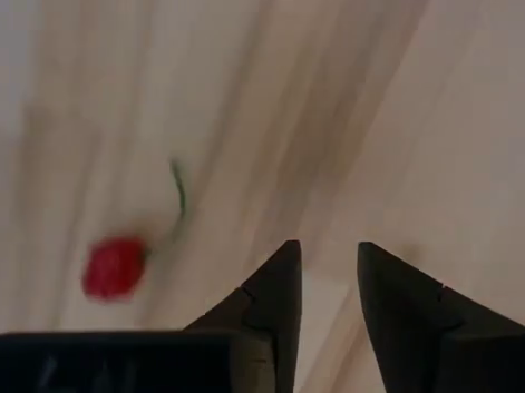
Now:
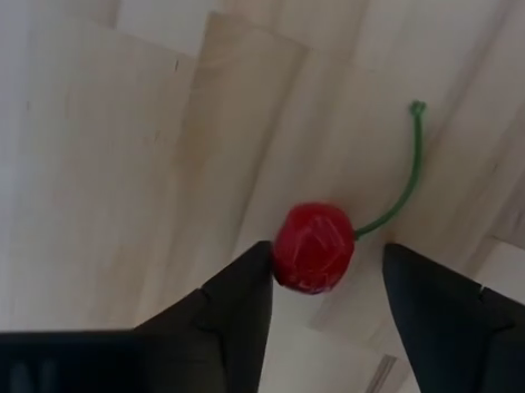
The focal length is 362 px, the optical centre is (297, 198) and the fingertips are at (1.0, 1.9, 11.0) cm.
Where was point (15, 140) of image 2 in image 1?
out of view
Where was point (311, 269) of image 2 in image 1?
[112, 285]
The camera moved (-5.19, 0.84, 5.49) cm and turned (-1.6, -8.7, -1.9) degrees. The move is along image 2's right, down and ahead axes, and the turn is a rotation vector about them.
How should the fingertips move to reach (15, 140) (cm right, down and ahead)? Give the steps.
Same point in image 1: out of view, so can't triangulate
Estimated depth: about 10.7 cm
Right of the camera: about -8.5 cm
Down from the camera: about -1.7 cm
Offset = (right, down, depth) - fingertips = (-8.5, -1.7, 10.7) - (1.0, 1.9, 11.0) = (-9.5, -3.6, -0.3) cm
Between the fingers? no
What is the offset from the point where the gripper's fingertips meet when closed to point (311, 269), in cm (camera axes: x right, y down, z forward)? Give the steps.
Same point in image 1: (112, 285)
Lens distortion: small
Corrected for the turn = (112, 285) rotated by (1.6, 8.7, 1.9) degrees = (175, 264)
Shift in x = 175 - 311 = -136 px
Pixels from centre = 175 - 297 = -122 px
Depth = (focal length * move right - pixels from centre * move ahead) / shift = (362 * (-5.19) - (-122) * 5.49) / (-136) = (-1878.78 - (-669.78)) / (-136) = -1209 / (-136) = 8.9 cm
Right of the camera = (x - centre x) * depth / focal length = (311 - 297) * 8.9 / 362 = 0.3 cm
Down from the camera = (y - centre y) * depth / focal length = (269 - 198) * 8.9 / 362 = 1.7 cm
Offset = (right, down, depth) - fingertips = (0.3, 1.7, 8.9) - (1.0, 1.9, 11.0) = (-0.7, -0.2, -2.1) cm
Between the fingers? yes
